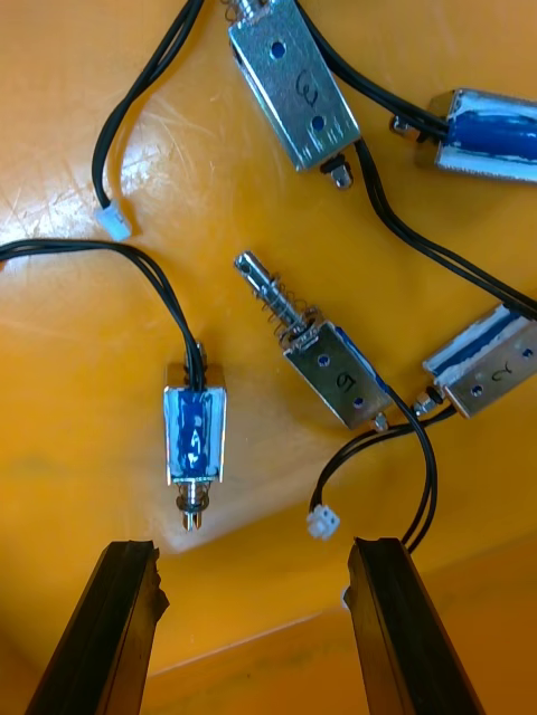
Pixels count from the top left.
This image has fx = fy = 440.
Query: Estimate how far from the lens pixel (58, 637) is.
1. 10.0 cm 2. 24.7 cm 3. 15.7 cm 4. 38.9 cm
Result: 3
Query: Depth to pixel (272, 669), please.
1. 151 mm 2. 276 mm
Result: 1
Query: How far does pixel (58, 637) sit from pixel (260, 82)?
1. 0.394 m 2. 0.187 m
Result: 2
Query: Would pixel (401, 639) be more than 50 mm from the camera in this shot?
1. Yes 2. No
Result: 1
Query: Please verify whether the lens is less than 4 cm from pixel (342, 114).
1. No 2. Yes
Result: 1
